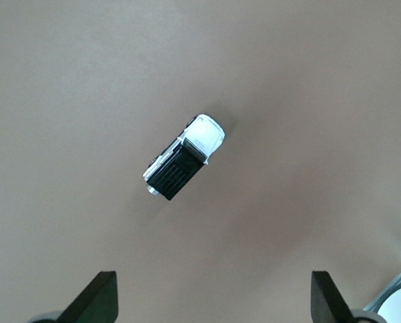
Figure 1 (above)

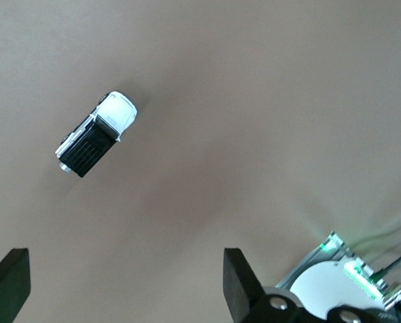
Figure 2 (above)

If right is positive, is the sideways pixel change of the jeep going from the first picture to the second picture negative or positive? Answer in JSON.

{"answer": "negative"}

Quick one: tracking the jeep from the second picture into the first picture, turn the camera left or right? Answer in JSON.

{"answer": "right"}

